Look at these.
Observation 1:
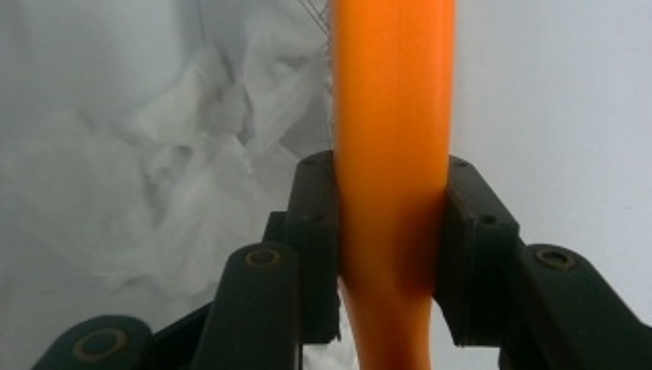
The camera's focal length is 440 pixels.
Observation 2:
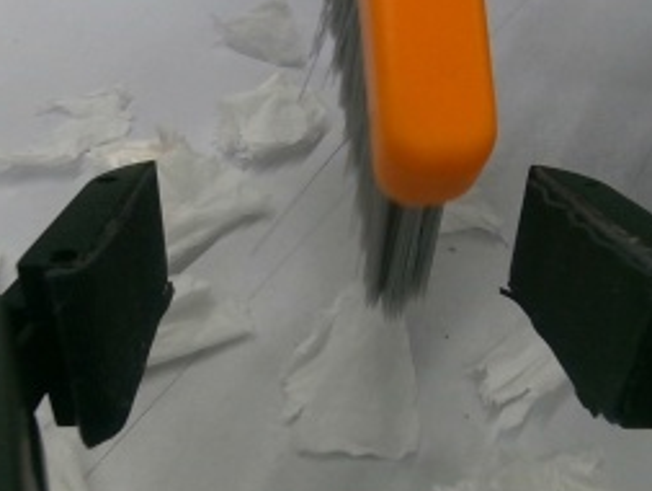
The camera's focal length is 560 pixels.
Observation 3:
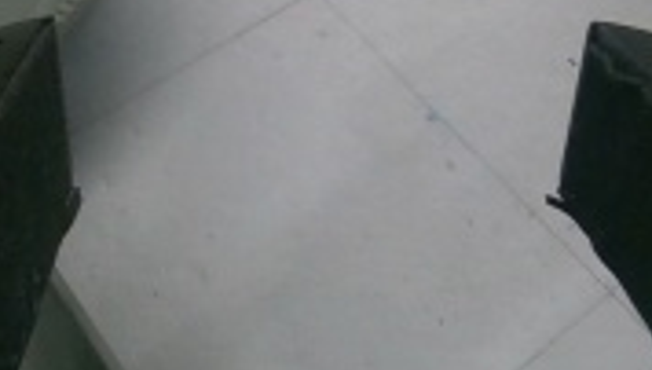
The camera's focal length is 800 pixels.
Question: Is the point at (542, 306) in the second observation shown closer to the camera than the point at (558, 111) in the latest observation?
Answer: Yes.

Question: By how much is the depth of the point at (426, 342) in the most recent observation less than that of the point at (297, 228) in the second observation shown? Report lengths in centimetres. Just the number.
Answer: 6.1

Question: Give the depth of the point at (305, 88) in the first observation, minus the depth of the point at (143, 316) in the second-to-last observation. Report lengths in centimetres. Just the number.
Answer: 7.0

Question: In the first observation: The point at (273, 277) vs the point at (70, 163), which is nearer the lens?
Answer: point at (273, 277)

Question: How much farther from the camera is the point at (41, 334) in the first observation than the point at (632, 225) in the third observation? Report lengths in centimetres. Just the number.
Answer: 5.3

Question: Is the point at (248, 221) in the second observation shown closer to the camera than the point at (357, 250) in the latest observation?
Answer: No.

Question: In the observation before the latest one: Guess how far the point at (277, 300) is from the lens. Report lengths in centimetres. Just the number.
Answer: 19.4

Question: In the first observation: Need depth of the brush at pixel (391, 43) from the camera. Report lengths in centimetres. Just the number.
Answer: 7.8

